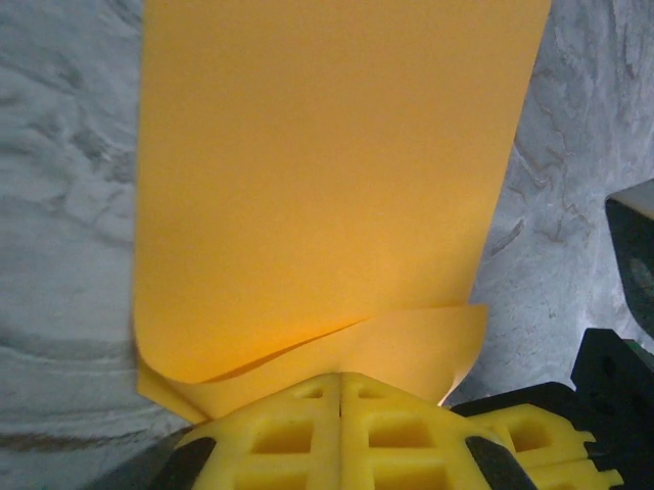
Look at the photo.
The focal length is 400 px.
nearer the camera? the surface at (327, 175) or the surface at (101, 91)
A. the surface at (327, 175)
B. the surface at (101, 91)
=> B. the surface at (101, 91)
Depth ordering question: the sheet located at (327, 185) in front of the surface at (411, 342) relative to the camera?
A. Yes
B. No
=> A. Yes
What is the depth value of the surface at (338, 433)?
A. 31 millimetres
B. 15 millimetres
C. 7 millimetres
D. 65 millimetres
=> D. 65 millimetres
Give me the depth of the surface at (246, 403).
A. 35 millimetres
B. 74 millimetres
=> B. 74 millimetres
